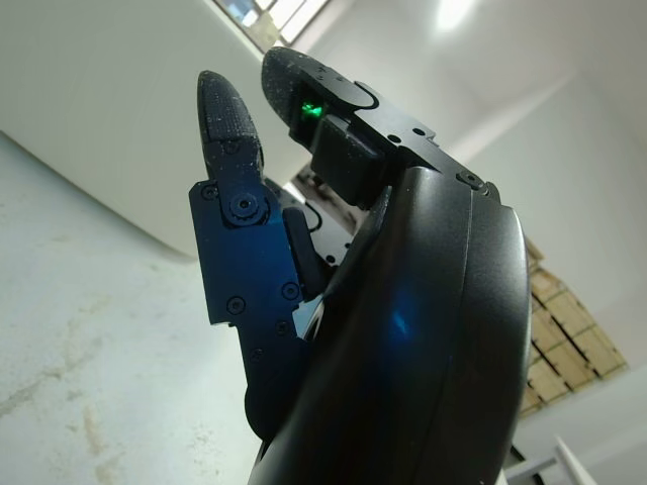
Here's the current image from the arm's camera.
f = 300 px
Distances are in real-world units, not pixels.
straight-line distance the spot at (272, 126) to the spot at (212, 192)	16 centimeters.
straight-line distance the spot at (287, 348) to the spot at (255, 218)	3 centimeters.
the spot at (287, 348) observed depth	7 centimeters.
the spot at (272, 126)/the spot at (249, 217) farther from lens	The spot at (272, 126).
